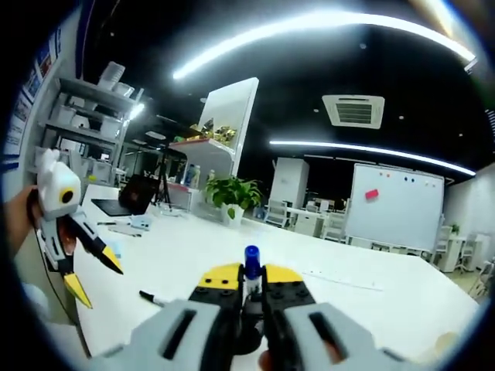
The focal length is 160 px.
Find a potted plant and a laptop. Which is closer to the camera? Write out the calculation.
Potted plant: pixel (233, 195), depth ≈ 92.7 cm
Laptop: pixel (136, 195), depth ≈ 73.0 cm
Comparison: 73.0 < 92.7
Answer: laptop
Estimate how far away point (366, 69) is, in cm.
130.8
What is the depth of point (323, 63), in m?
1.544
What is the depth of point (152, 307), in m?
0.177
